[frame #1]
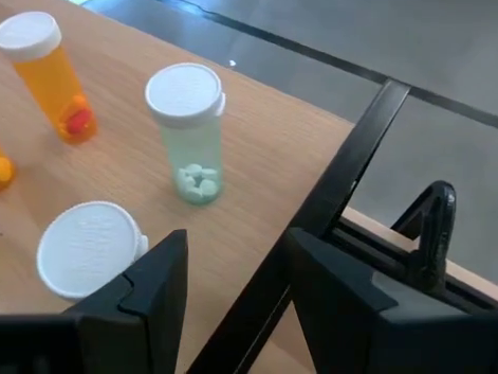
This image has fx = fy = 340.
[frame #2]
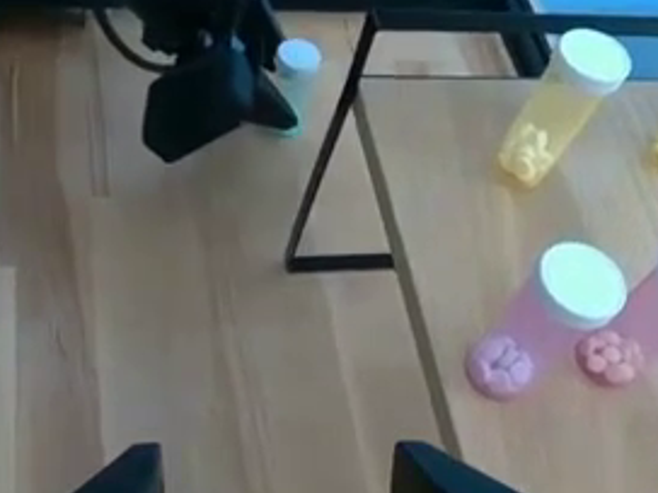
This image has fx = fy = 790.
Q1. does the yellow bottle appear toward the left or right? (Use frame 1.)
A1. left

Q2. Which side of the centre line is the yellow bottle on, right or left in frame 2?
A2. right

